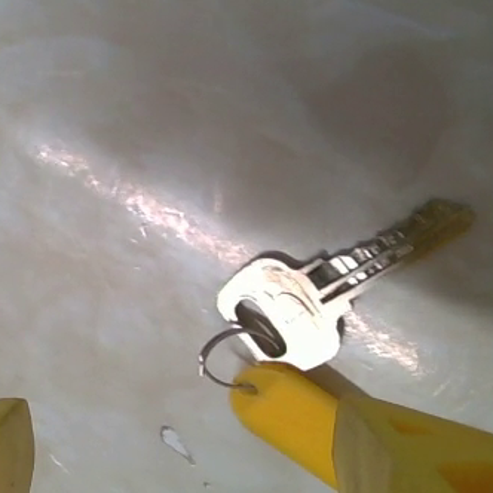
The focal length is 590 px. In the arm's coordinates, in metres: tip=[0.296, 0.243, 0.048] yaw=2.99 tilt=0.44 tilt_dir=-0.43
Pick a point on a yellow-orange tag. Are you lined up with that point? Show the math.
Yellow-orange tag: pixel (293, 412)
Where the gripper would land: (255, 314)
Gap right in the image ≈ 0.011 m
Gap up in the image ≈ -0.019 m
Image right, in the arm's axes = (cos(yaw), sin(yaw)) = (cos(2.99), sin(2.99)) = (-0.989, 0.151)
Image up, in the arm's axes = (-sin(yaw), cos(yaw)) = (-0.151, -0.989)
Move = gap right * image right + gap up * image up = 0.011 * (-0.989, 0.151) + (-0.019) * (-0.151, -0.989) = (-0.008, 0.020) m
New position = tip + move = (0.296, 0.243) + (-0.008, 0.020) = (0.288, 0.263) m
Distance to move = sqrt((-0.008)^2 + 0.020^2) = 0.022 m
Lined up (within 0.02 m)? 0.022 >= 0.02, so no
